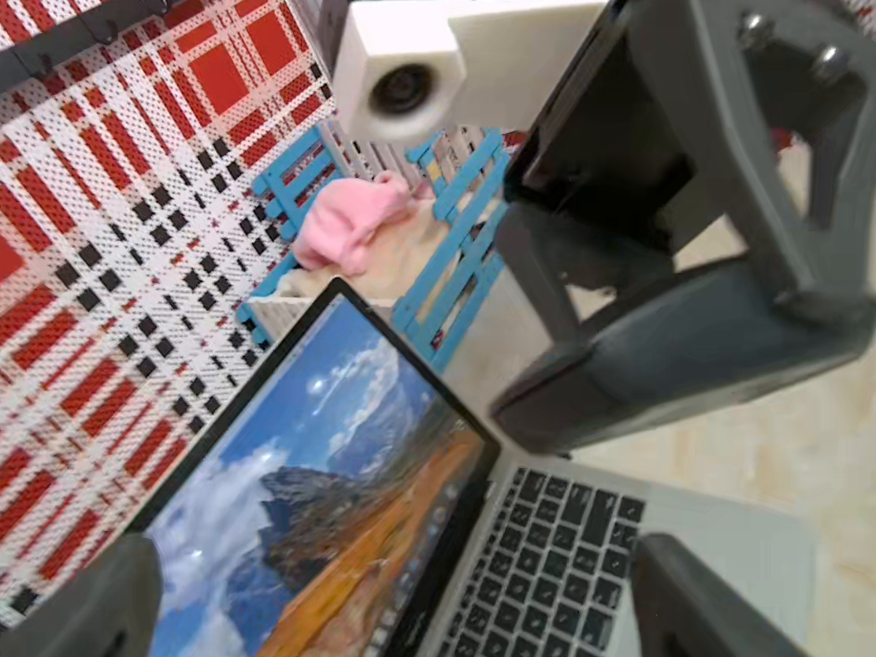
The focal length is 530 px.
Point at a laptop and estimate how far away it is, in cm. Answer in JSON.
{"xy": [397, 566], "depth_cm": 38.3}
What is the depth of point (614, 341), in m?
0.103
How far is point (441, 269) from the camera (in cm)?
57.7
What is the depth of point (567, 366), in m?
0.108
